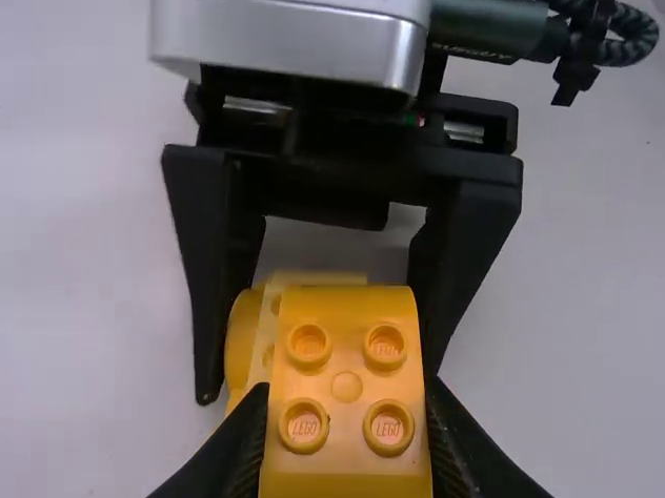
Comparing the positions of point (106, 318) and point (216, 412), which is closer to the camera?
point (216, 412)

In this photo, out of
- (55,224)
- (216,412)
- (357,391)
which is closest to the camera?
(357,391)

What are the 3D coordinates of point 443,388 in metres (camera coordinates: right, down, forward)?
(0.023, 0.029, 0.084)

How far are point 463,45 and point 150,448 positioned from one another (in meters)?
0.15

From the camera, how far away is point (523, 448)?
136mm

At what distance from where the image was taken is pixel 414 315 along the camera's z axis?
0.10m

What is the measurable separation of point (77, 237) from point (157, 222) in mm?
36

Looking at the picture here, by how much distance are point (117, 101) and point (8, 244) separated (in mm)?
113

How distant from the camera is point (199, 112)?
121mm

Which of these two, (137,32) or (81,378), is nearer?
(81,378)

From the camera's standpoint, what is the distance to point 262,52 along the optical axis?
0.07m

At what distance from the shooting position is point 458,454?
6.0cm

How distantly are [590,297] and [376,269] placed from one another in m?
0.09

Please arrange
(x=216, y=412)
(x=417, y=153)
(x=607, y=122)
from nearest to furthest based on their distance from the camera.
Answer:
(x=417, y=153)
(x=216, y=412)
(x=607, y=122)

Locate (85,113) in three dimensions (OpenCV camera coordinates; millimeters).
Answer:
(-148, -81, 250)

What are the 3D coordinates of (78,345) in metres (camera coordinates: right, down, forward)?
(-0.098, 0.037, 0.160)

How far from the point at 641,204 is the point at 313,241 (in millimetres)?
167

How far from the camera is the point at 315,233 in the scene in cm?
19.2

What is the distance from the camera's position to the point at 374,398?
84 mm

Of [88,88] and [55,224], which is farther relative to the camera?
[88,88]

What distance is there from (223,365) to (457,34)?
0.12 meters

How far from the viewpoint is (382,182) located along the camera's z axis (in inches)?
4.76

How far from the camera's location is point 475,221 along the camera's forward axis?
0.11m
